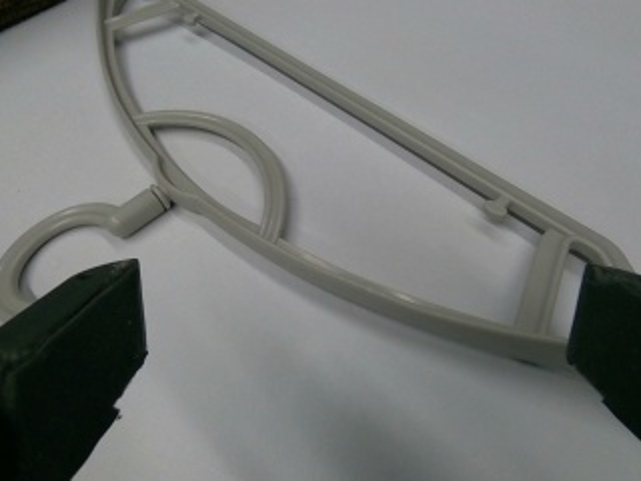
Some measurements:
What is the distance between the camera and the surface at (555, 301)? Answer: 16.3 centimetres
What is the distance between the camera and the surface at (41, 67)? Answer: 28.4 centimetres
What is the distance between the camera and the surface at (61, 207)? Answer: 21.2 centimetres
